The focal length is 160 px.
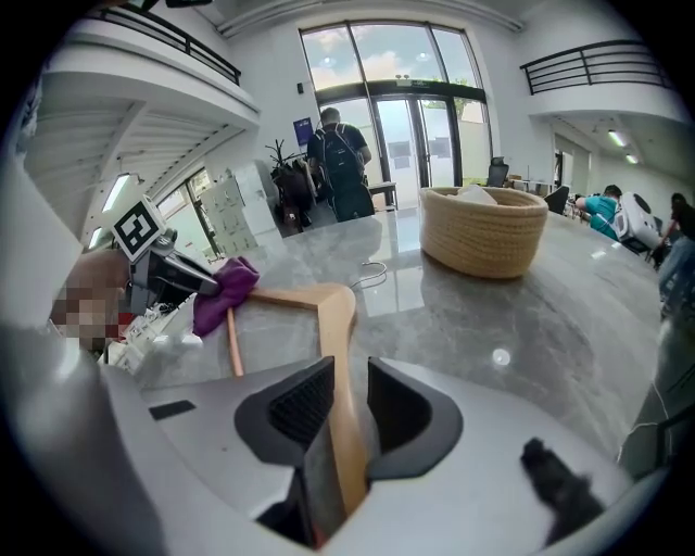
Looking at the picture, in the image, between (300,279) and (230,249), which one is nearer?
(300,279)

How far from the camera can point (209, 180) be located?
2.434 m

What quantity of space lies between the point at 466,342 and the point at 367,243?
0.876 ft

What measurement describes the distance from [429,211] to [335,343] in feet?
0.663

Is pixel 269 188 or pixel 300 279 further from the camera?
pixel 269 188

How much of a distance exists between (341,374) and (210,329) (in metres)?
0.228

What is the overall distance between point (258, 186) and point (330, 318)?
2936 millimetres

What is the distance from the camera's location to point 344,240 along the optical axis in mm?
398

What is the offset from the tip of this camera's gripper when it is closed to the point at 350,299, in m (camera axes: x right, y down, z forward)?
(0.007, -0.026, 0.082)

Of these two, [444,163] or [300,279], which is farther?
[444,163]

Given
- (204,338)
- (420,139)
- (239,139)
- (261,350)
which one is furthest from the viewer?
(420,139)

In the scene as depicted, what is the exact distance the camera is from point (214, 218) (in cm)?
246.5

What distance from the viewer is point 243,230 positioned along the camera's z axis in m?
2.601

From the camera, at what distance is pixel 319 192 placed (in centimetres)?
252.9

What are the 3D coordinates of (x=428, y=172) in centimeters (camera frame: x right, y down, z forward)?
(156.3, -208.7, 281.0)

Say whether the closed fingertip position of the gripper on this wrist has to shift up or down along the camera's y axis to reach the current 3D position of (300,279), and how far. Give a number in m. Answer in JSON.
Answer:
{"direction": "up", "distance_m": 0.047}

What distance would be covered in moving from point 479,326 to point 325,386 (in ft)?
0.466

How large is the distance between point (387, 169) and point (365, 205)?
2.169 meters

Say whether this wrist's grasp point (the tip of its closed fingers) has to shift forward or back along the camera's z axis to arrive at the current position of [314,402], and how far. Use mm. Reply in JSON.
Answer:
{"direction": "back", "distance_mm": 23}

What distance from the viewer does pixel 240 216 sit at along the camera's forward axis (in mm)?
2482

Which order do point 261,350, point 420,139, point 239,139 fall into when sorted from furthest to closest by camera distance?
point 420,139
point 239,139
point 261,350

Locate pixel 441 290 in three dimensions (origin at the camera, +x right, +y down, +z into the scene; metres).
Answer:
(0.107, 0.017, 0.179)

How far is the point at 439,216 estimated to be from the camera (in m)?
0.183

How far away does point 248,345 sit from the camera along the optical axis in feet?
0.552

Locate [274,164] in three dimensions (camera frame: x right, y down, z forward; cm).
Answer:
(-133.4, -195.8, 241.9)

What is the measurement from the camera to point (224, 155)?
2.243 meters

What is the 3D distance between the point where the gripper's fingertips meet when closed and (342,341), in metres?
0.036
